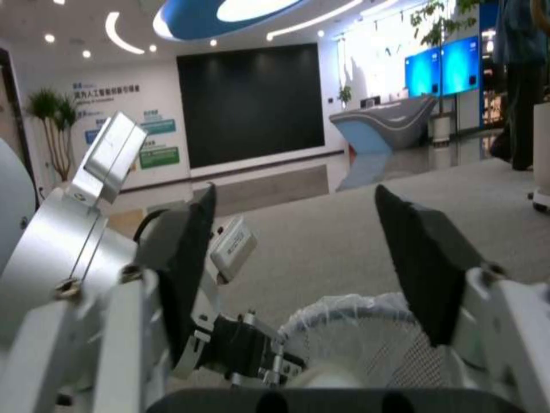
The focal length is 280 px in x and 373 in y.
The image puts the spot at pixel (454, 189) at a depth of 2.65 m.
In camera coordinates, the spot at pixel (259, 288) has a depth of 1.44 m.
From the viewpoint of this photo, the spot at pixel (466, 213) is 1.97 m away.
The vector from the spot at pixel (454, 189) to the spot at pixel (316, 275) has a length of 1.96 m.
